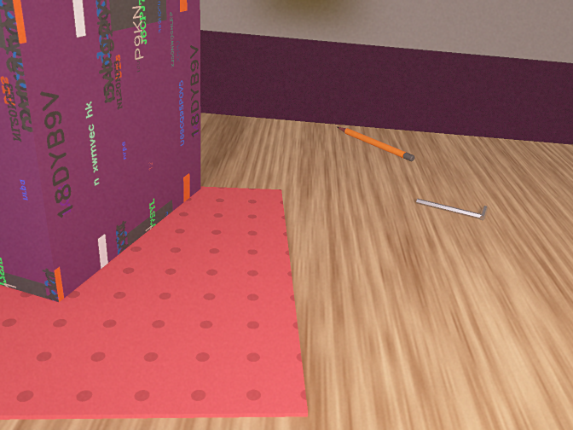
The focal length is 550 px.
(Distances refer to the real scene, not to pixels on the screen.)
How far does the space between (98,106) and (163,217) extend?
0.425 feet

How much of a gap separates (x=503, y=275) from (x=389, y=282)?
9.4 centimetres

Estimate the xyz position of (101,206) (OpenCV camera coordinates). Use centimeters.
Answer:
(-12.2, -0.5, 36.5)

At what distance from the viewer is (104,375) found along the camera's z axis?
29.4cm

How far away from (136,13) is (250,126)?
0.33 m

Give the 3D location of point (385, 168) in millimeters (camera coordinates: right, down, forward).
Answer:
(108, -50, 589)

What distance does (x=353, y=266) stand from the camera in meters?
0.41

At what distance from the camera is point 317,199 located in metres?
0.51

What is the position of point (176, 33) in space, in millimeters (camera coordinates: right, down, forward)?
(-81, -134, 407)

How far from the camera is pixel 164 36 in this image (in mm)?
393

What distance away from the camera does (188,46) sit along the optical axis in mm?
428

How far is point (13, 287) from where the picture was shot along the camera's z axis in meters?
0.35

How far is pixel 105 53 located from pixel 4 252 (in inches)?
5.40

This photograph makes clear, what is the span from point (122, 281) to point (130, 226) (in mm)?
50

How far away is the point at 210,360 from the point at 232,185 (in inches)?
9.49

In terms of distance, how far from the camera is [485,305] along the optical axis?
14.82 inches

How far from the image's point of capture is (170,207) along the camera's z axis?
17.99 inches

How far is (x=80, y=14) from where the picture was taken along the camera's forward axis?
1.010 ft
